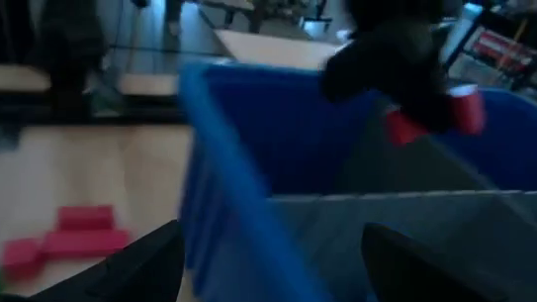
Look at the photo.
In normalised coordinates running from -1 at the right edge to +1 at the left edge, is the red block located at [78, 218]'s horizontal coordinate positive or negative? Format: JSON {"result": "positive"}
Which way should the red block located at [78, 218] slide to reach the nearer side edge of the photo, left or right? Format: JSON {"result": "left"}
